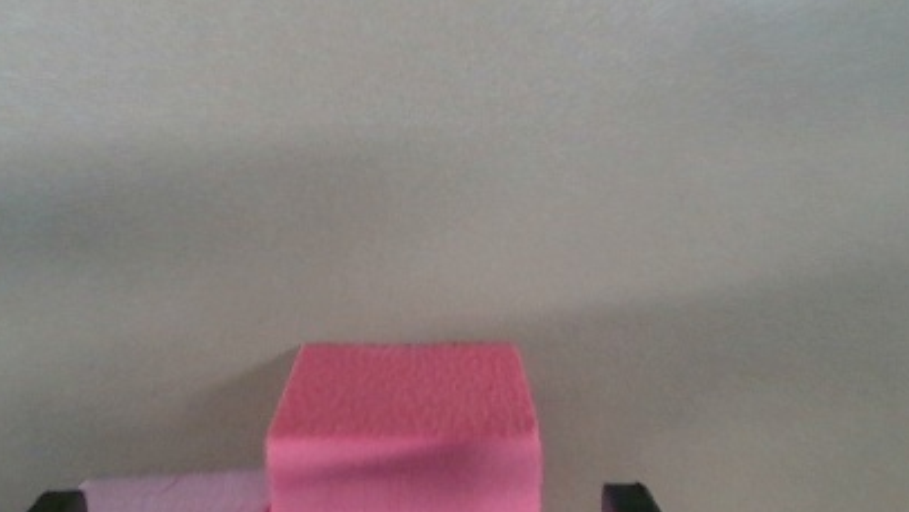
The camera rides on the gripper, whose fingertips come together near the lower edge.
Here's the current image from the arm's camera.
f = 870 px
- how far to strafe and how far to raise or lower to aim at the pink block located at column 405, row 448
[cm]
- 1.1 cm to the right, 0.3 cm up
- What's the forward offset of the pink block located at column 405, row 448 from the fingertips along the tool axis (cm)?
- Around 1.7 cm
